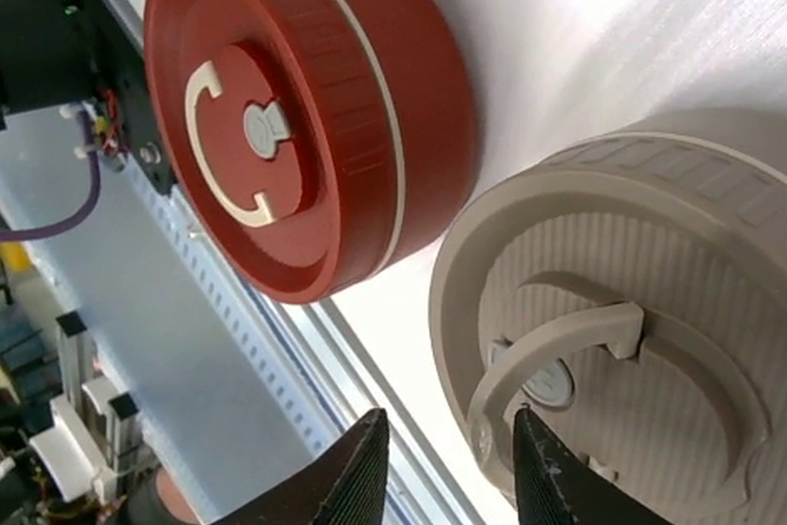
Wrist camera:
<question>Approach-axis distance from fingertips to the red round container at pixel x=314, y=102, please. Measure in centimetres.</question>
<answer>7.8 centimetres</answer>
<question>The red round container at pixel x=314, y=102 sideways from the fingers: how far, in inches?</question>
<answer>left: 1.4 inches</answer>
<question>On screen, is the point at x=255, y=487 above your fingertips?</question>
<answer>no</answer>
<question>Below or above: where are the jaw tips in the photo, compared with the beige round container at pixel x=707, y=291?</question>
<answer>below</answer>
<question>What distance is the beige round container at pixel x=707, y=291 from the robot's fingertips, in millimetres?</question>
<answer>62 millimetres</answer>
